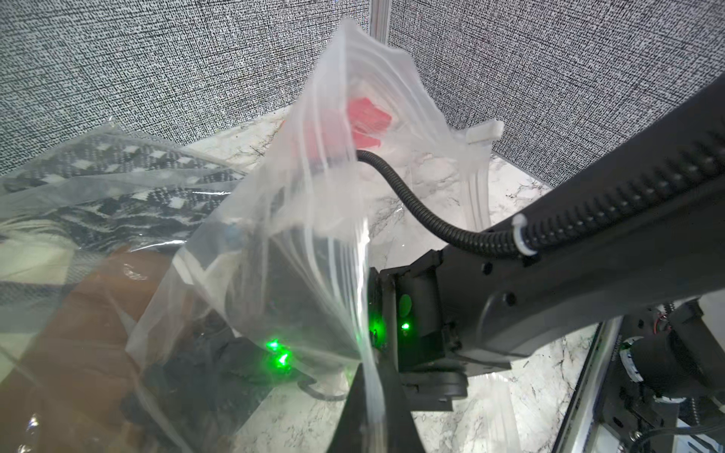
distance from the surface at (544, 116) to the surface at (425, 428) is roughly 56.4 cm
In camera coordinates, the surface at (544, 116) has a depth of 51.3 cm.
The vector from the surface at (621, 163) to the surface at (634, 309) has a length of 4.7 cm.
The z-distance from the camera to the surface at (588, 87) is 44.8 cm.
